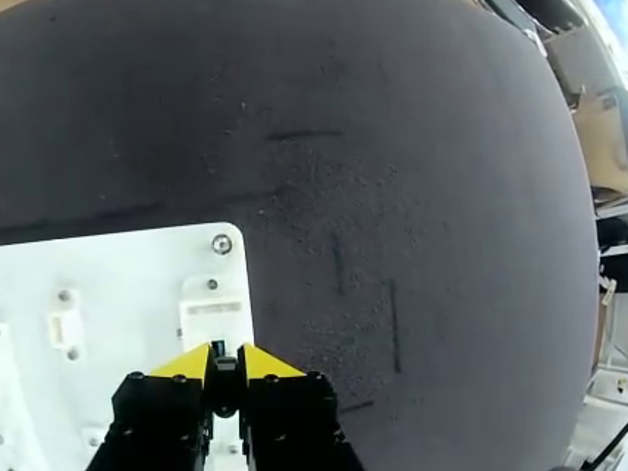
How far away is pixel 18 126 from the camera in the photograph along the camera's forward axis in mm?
119

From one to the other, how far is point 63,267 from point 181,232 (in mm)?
67

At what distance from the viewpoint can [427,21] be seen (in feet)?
0.726

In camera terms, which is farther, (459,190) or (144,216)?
(459,190)

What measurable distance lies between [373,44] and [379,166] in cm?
9.9

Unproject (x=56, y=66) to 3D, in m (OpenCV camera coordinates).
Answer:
(-0.161, -0.116, 0.129)

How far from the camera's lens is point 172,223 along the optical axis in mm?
145

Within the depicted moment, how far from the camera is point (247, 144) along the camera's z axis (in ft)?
0.528

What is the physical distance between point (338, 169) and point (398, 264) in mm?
66

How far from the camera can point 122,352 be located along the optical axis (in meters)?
0.123

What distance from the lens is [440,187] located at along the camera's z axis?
19.6cm

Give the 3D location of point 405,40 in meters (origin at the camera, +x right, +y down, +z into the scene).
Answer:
(0.083, -0.153, 0.207)

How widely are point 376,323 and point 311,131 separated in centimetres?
11.6

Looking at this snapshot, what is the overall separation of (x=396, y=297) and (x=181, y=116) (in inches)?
6.34

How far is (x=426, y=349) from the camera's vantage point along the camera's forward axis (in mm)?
183

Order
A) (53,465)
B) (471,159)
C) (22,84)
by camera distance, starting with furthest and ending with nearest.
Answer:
(471,159) → (22,84) → (53,465)

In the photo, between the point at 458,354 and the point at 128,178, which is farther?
the point at 458,354

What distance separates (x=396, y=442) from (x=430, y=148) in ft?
0.647

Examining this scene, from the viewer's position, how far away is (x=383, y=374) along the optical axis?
0.566 ft

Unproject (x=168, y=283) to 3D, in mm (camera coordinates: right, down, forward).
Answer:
(-68, 23, 134)

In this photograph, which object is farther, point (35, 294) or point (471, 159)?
point (471, 159)

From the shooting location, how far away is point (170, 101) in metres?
0.151

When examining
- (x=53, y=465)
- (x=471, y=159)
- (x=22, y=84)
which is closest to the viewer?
(x=53, y=465)
